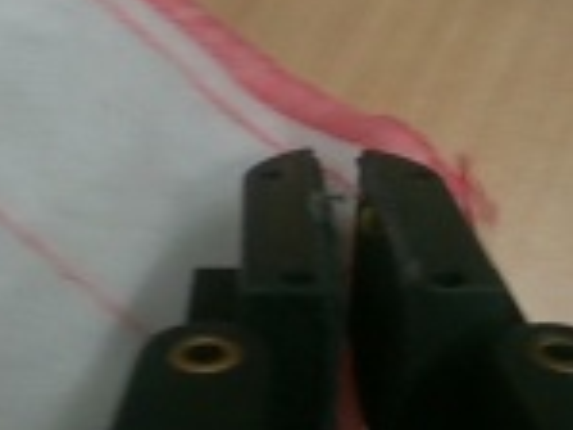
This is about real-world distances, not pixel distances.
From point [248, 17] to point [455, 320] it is 0.07 m.
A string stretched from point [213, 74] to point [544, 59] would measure 0.06 m.
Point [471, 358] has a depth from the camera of 0.07 m.
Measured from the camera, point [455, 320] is 0.07 m away.
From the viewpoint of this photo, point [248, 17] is 0.13 m away.
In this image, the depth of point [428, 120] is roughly 0.13 m.
